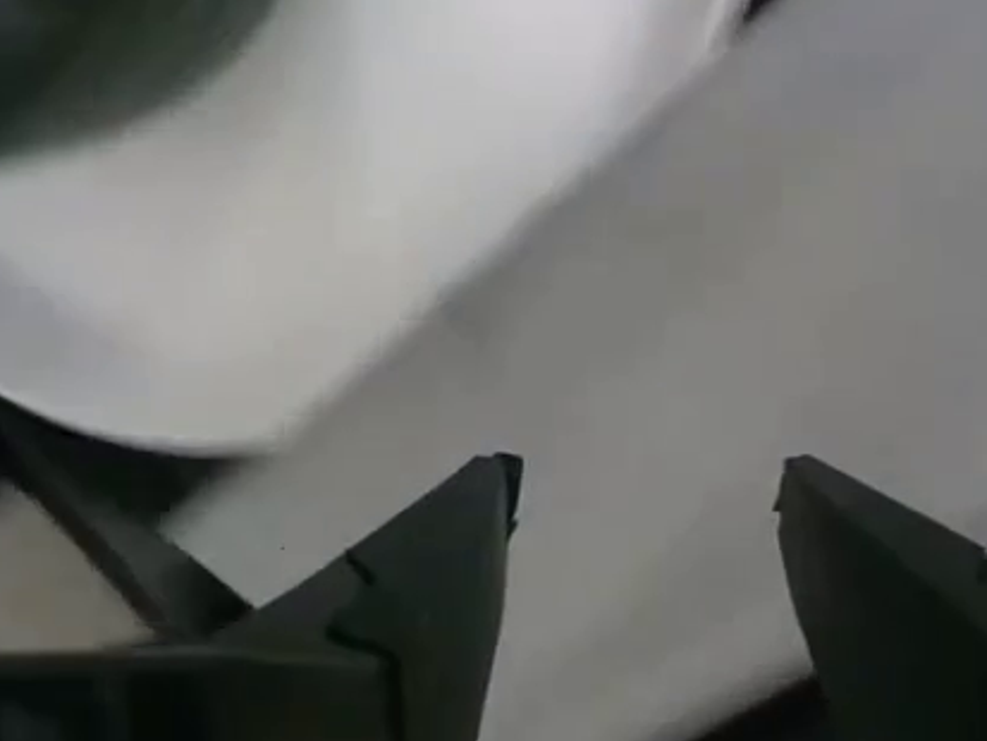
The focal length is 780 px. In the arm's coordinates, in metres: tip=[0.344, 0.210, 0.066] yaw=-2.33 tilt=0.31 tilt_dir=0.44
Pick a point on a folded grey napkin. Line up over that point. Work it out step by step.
Folded grey napkin: pixel (973, 249)
Spot straight below the gripper: (721, 387)
Offset right in the image ≈ 0.047 m
Offset up in the image ≈ 0.031 m
Image right, in the arm's axes = (cos(yaw), sin(yaw)) = (cos(-2.33), sin(-2.33)) = (-0.688, -0.725)
Image up, in the arm's axes = (-sin(yaw), cos(yaw)) = (0.725, -0.688)
Move = offset right * image right + offset up * image up = 0.047 * (-0.688, -0.725) + 0.031 * (0.725, -0.688) = (-0.010, -0.055) m
Target = tip + move = (0.344, 0.210) + (-0.010, -0.055) = (0.334, 0.155) m
Distance to move = sqrt((-0.010)^2 + (-0.055)^2) = 0.056 m
Already lined up (within 0.02 m)? 0.056 >= 0.02, so no
